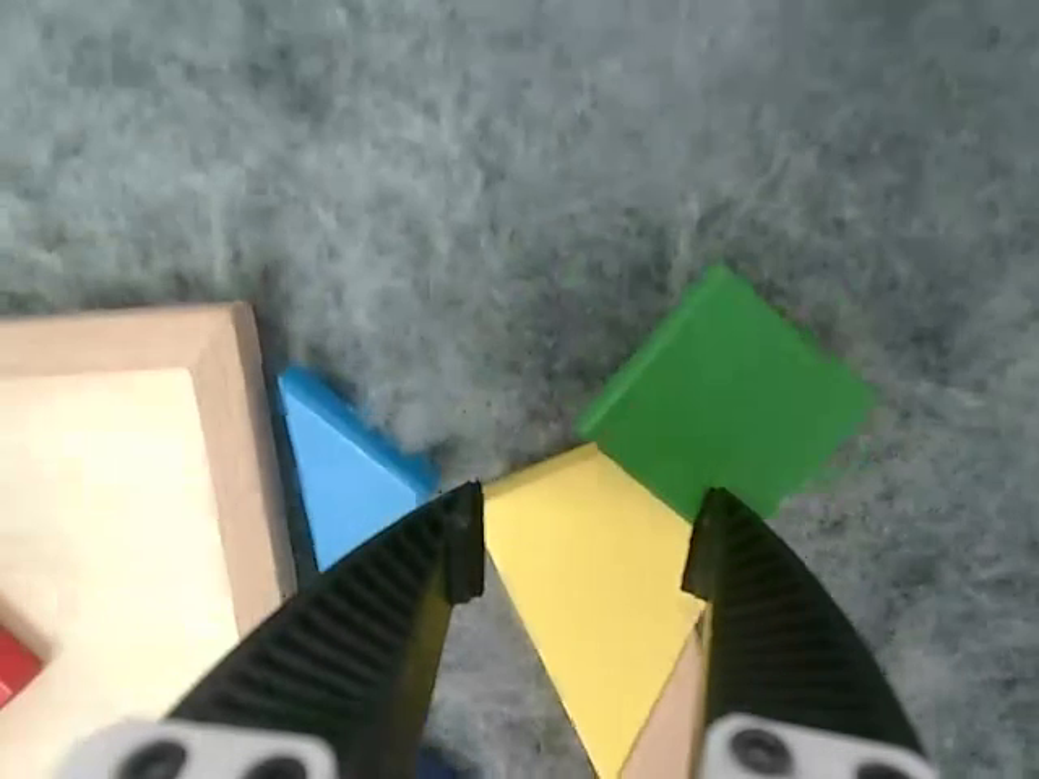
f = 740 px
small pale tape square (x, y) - not in this picture
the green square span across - 3.7cm
